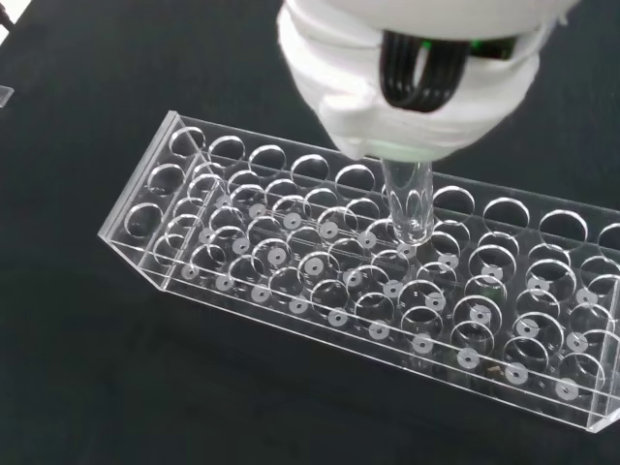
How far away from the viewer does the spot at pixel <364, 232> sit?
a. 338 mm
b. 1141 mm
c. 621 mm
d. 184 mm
a
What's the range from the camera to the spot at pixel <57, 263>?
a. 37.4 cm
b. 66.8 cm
a
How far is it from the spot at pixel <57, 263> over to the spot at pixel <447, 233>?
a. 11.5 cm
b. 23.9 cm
b
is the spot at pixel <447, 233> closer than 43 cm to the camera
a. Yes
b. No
a
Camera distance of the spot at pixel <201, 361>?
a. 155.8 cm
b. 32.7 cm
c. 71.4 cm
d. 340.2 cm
b
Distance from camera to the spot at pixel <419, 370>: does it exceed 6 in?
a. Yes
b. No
a
